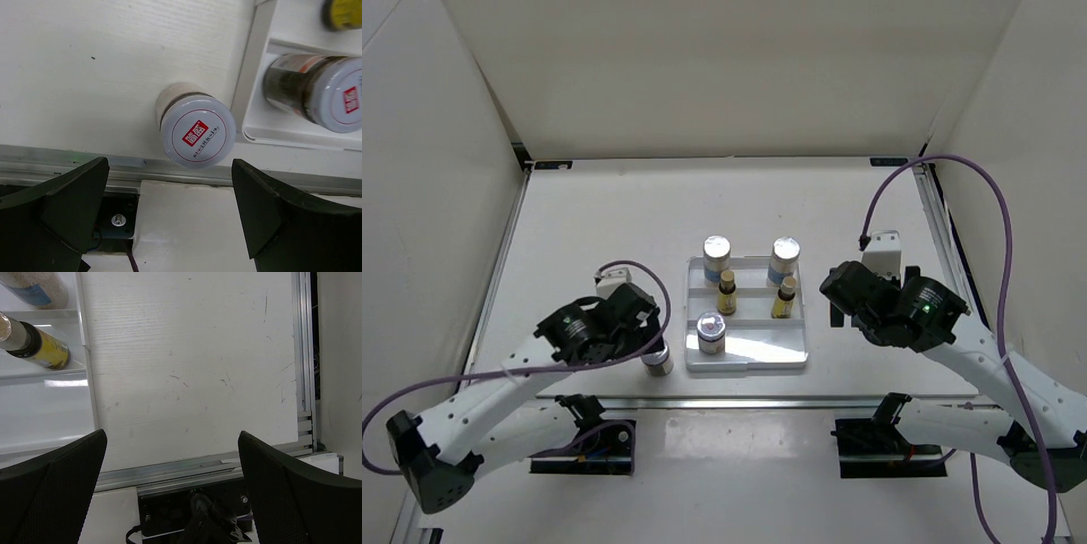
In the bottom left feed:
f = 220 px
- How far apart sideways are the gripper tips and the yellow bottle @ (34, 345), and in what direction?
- Left: 14.1cm.
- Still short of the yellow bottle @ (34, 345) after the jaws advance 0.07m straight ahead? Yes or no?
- Yes.
